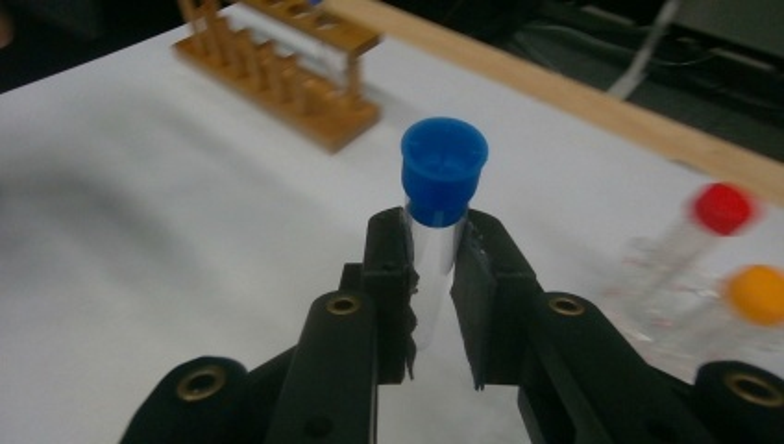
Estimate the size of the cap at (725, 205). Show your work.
True size ≈ 2.0 cm
Edge pixels: (705, 226), (740, 191)
Size in pixels = √((740 - 705)² + (226 - 191)²) = 49 px
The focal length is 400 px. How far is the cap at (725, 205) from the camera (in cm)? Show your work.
Depth = focal length × true size / size in pixels = 400 × 2.0 / 49 = 16.3 cm
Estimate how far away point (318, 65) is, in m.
0.44
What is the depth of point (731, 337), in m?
0.16
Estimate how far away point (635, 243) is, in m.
0.30
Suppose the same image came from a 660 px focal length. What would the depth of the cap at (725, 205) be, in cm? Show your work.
Depth = focal length × true size / size in pixels = 660 × 2.0 / 49 = 26.9 cm
